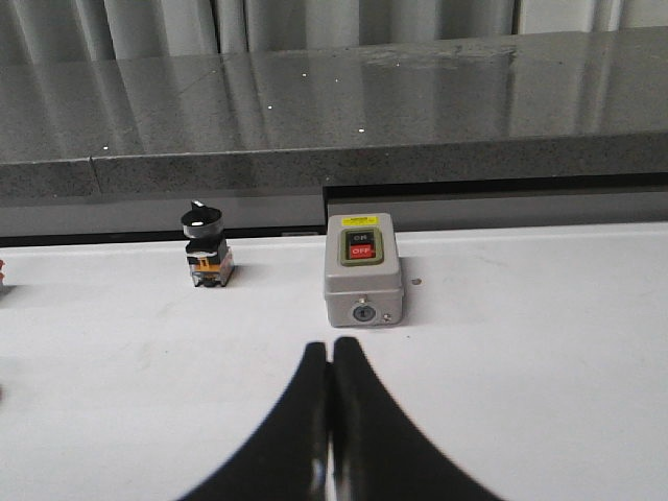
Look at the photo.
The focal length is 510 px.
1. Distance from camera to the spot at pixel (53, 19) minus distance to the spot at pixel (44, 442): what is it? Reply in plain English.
It's 75.8 centimeters farther away.
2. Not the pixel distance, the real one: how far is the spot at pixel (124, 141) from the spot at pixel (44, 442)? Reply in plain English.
Just about 31.5 centimeters.
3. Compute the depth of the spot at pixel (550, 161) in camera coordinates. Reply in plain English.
Its depth is about 46.6 centimeters.
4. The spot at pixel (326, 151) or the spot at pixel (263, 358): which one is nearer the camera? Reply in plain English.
I'd say the spot at pixel (263, 358).
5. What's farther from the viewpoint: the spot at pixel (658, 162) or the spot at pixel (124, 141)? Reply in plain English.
My answer is the spot at pixel (124, 141).
